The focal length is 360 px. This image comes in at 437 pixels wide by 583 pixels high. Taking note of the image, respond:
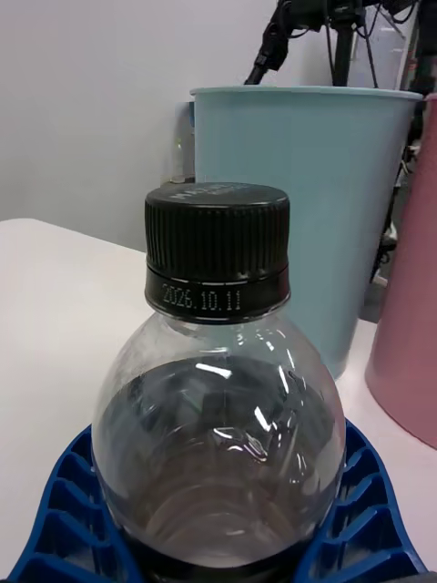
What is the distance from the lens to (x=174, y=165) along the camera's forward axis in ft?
5.902

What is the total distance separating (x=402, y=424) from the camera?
265 millimetres

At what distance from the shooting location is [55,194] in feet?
4.361

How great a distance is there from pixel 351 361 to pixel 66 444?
0.834ft

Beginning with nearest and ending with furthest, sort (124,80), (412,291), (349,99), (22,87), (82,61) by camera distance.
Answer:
(349,99) < (412,291) < (22,87) < (82,61) < (124,80)

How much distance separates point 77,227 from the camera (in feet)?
4.766

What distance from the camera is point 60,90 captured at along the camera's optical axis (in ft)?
4.012

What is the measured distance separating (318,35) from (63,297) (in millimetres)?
3134

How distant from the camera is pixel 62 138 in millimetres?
1283

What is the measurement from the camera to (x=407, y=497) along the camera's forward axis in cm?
21.7

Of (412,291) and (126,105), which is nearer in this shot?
(412,291)

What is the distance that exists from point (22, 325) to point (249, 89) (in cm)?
32.1

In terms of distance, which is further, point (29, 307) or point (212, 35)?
point (212, 35)

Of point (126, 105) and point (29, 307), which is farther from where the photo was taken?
point (126, 105)

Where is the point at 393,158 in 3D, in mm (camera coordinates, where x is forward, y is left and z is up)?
(230, -116, 88)

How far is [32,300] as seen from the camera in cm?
42.7

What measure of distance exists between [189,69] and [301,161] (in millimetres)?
1794

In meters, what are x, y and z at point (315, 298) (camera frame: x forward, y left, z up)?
(0.258, -0.072, -0.003)

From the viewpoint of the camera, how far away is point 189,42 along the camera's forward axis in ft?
5.390

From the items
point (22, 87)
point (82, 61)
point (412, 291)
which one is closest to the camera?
point (412, 291)

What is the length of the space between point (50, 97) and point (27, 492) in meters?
1.345

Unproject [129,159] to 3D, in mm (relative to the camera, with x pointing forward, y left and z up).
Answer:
(1562, 373, 589)

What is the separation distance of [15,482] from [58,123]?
1.334 m
